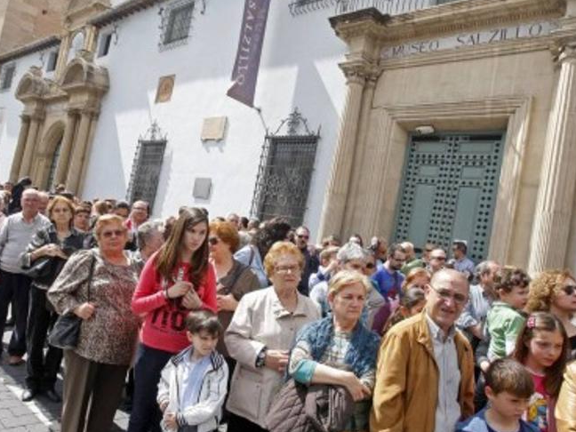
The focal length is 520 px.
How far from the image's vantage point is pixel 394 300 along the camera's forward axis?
17.7ft

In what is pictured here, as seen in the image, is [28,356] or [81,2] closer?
[28,356]

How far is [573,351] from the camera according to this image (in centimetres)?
341

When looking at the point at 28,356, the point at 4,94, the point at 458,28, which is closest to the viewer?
the point at 28,356

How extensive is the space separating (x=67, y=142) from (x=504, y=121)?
1413 centimetres

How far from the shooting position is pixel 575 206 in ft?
21.9

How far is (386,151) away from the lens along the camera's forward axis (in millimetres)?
8822

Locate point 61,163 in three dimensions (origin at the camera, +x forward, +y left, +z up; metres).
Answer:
(17.11, 7.52, 1.76)

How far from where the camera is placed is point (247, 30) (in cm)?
1141

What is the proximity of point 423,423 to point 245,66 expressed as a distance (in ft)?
32.5

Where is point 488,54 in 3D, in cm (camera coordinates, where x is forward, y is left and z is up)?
(778, -292, 236)

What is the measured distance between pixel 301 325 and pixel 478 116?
583cm

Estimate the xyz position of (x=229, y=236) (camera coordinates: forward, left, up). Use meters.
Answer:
(3.92, 0.44, -0.16)

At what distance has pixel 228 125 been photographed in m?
11.9

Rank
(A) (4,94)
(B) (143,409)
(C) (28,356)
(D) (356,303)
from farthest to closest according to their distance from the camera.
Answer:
1. (A) (4,94)
2. (C) (28,356)
3. (B) (143,409)
4. (D) (356,303)

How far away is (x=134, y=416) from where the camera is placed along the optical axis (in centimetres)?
332

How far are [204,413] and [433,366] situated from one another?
131 centimetres

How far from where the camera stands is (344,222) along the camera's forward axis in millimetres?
8993

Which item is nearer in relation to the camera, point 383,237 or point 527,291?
point 527,291

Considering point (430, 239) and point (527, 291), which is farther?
point (430, 239)

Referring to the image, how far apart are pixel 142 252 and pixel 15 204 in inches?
279

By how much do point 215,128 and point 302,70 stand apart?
106 inches

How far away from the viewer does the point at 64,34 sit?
1953 cm
